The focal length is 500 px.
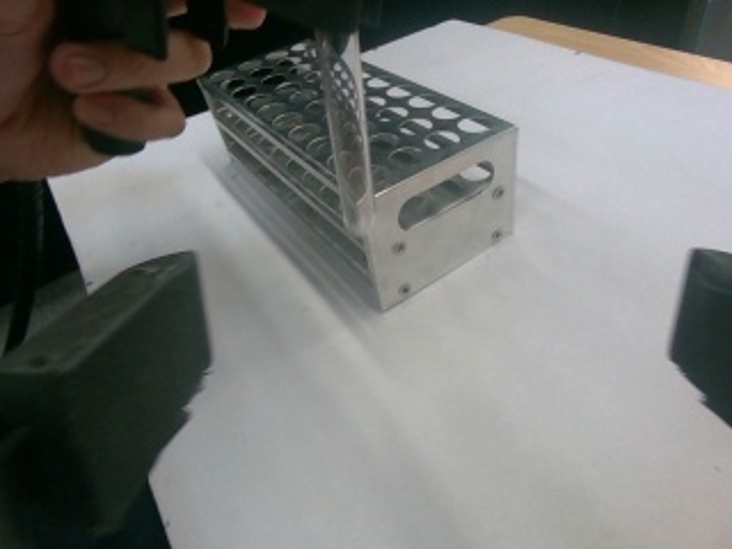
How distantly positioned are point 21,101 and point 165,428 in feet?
0.664

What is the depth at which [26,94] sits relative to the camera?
0.216 metres

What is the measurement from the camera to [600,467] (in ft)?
0.635

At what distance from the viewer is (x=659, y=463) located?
19.0 centimetres

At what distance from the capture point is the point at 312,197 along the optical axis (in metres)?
0.293

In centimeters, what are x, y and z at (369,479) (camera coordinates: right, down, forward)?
(0.2, 8.6, 21.0)

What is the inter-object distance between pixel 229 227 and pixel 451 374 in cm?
20.6

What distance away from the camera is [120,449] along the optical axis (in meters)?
0.068

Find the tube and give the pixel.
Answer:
[344, 126]

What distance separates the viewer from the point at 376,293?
0.888 ft

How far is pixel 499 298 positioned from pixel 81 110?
214 mm

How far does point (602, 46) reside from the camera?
1.783 ft

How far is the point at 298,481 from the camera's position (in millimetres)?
215

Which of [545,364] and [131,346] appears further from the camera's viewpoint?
[545,364]

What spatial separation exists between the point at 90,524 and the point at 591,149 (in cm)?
38.0

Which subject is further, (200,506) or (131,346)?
(200,506)

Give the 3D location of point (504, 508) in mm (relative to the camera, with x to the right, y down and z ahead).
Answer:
(54, 92, 190)
